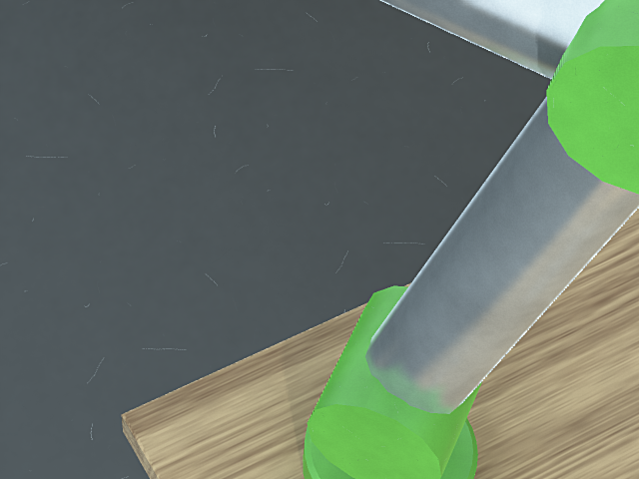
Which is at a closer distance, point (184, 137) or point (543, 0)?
point (543, 0)

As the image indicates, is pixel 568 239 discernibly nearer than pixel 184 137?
Yes

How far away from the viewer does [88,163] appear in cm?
239.2

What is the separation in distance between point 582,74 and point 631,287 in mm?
591

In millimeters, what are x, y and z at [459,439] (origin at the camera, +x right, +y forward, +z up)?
(103, 1145, -146)

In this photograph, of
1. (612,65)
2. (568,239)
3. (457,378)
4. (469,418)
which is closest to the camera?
(612,65)

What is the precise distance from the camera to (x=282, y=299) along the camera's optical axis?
7.407 feet

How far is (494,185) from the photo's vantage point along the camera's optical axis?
85.9 centimetres

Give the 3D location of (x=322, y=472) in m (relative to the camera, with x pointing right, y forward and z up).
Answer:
(0.003, 1.123, -0.167)

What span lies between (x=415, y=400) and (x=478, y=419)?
19.9cm

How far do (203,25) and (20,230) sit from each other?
1.647ft

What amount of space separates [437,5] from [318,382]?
1.617ft

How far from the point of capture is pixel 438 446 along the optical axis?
1024mm

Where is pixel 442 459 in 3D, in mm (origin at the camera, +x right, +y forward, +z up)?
(81, 1032, -145)

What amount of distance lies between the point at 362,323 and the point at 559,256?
0.253 meters

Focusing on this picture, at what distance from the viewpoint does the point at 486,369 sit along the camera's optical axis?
38.50 inches

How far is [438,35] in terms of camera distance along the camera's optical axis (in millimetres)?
2597

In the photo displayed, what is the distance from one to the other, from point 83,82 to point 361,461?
1.537 m

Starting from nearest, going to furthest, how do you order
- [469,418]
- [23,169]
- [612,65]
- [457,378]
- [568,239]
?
[612,65], [568,239], [457,378], [469,418], [23,169]

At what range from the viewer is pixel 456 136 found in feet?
8.086

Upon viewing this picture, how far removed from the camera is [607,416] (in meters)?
1.204

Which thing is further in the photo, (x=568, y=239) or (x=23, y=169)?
(x=23, y=169)

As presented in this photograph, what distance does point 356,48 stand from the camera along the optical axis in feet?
8.428
